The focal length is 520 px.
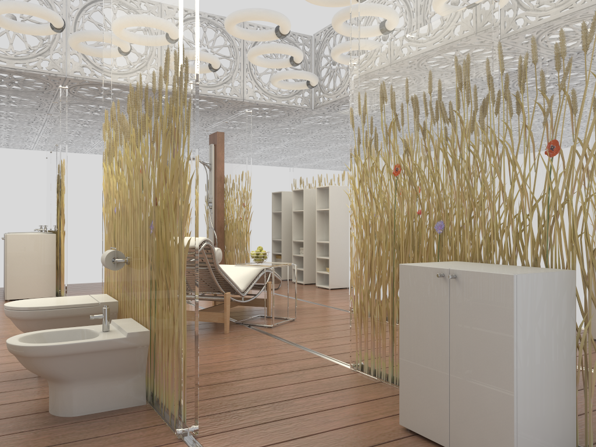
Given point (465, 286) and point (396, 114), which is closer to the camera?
point (465, 286)

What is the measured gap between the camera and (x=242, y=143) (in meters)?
7.66

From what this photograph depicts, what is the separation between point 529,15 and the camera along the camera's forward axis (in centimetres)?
214

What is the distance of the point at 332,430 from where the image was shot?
88.8 inches

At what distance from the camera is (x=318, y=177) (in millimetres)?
8195

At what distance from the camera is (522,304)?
1.80 metres

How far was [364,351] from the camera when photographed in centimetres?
309

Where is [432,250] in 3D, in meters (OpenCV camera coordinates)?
(0.68, 0.14, 2.62)

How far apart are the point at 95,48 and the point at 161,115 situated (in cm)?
469

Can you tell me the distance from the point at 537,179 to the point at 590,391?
0.83 meters

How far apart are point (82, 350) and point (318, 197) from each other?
5.46 metres

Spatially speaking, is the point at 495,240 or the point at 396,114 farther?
the point at 396,114

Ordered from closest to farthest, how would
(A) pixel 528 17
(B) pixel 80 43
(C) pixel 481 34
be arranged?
(A) pixel 528 17, (C) pixel 481 34, (B) pixel 80 43

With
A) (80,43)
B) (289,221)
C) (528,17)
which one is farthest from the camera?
(289,221)

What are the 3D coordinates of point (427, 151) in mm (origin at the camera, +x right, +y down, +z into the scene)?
(665, -372, 2649)

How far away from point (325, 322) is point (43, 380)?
2.52 m

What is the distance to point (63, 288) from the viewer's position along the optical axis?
6.29m

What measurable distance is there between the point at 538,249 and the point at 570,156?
0.39 metres

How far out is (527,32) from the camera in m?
2.15

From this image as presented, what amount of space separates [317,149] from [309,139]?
0.30 metres

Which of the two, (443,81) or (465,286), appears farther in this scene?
(443,81)

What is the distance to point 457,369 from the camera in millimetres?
1998

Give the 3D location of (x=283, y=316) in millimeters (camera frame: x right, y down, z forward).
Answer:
(-142, 924, 5135)
